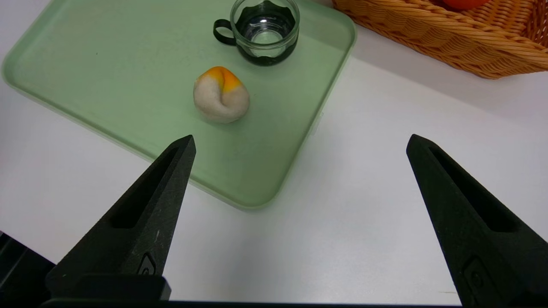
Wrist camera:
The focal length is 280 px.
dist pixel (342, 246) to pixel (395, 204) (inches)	2.9
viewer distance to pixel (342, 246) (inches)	11.5
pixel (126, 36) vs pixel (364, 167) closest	pixel (364, 167)
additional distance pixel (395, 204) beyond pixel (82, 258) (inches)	9.4
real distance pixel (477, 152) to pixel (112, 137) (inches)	16.6
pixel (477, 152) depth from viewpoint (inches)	12.3
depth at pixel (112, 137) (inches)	12.8
